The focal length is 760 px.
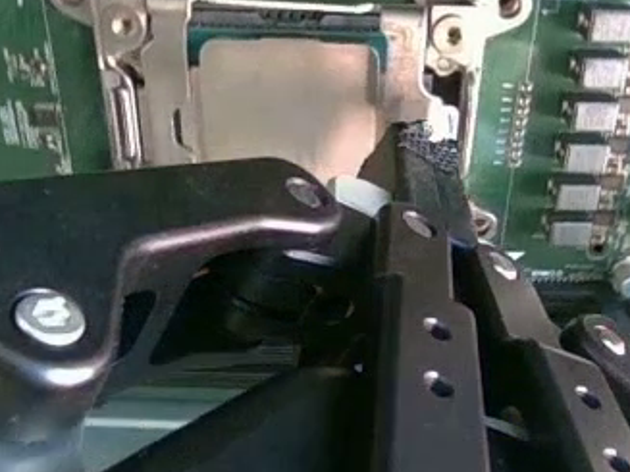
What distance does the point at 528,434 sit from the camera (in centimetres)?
9.1

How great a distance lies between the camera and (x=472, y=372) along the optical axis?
0.290ft

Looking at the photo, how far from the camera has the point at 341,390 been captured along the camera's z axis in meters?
0.087

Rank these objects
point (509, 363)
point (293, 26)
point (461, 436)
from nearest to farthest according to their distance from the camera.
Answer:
point (461, 436), point (509, 363), point (293, 26)

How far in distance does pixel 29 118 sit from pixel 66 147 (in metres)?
0.010

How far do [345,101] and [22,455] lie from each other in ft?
0.362

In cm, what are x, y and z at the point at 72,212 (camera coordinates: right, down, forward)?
(-2.8, -0.3, 8.8)

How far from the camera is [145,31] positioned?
6.33 inches

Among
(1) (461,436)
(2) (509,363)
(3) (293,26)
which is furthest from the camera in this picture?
(3) (293,26)

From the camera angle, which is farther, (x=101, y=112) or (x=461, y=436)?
(x=101, y=112)

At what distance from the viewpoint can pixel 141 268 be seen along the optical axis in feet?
0.296

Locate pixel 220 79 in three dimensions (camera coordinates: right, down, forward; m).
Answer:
(-0.020, -0.033, 0.164)

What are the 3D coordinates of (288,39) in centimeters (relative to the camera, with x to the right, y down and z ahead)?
(-0.6, -4.1, 15.9)

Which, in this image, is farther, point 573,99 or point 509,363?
point 573,99

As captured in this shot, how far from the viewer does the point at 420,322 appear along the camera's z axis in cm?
9.3

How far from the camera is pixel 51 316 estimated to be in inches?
2.91

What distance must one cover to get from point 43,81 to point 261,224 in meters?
0.096

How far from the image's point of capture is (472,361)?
0.091 metres

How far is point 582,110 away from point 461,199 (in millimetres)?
46

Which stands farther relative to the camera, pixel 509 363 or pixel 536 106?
pixel 536 106

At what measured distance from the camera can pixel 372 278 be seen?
105mm

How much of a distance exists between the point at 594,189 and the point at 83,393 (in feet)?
0.451
